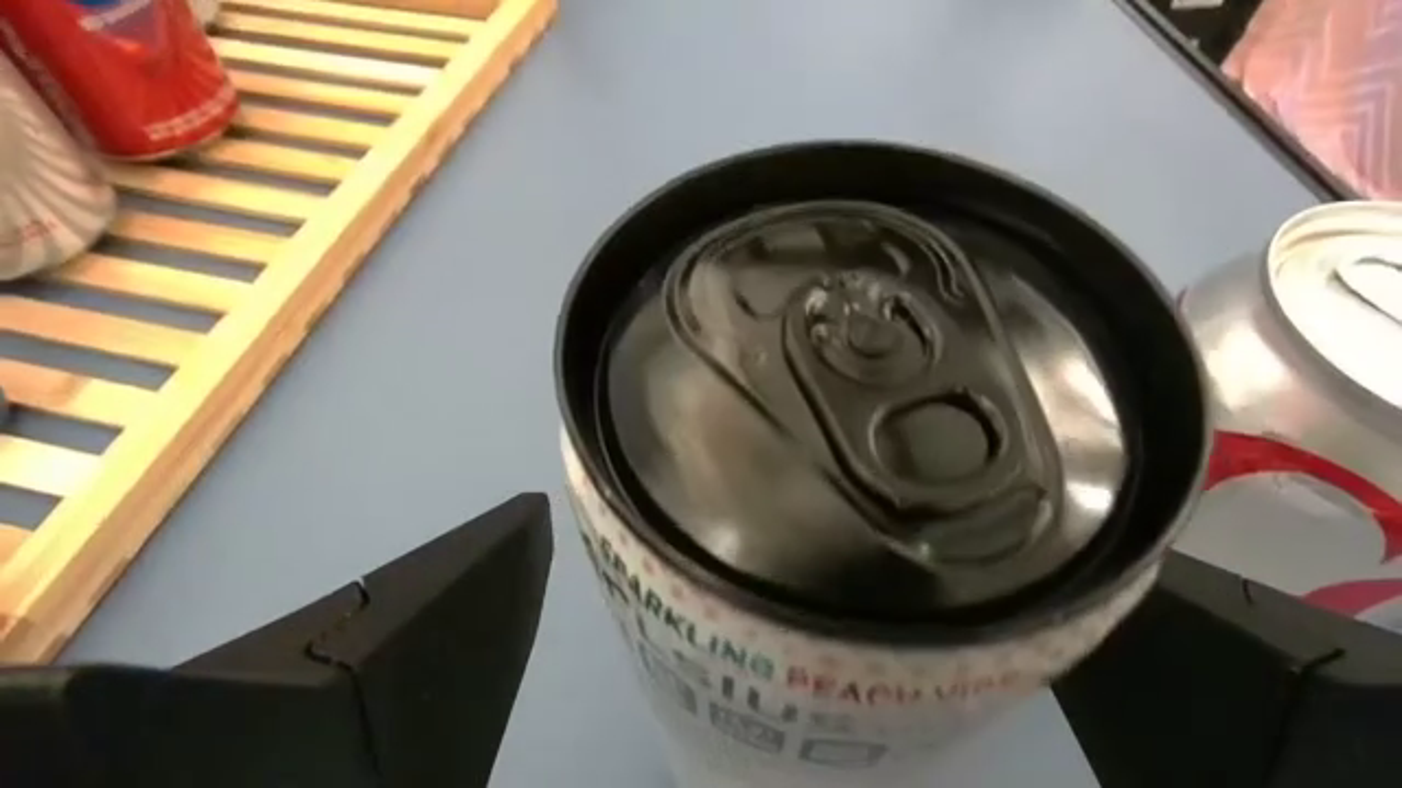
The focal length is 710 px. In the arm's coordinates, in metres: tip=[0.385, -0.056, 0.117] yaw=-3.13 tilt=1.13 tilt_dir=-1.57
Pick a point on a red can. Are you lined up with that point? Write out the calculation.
Red can: at (115, 55)
Where the gripper would land if it went straight down: (773, 521)
Error right in the picture ≈ -0.240 m
Error up in the picture ≈ 0.221 m
Picture right, in the arm's axes = (cos(yaw), sin(yaw)) = (cos(-3.13), sin(-3.13)) = (-1.000, -0.012)
Picture up, in the arm's axes = (-sin(yaw), cos(yaw)) = (0.012, -1.000)
Move = error right · picture right + error up · picture up = -0.240 · (-1.000, -0.012) + 0.221 · (0.012, -1.000) = (0.243, -0.218) m
Target = tip + move = (0.385, -0.056) + (0.243, -0.218) = (0.628, -0.274) m
Distance to move = √(0.243² + (-0.218)²) = 0.326 m
Lined up (within 0.02 m)? 0.326 ≥ 0.02, so no
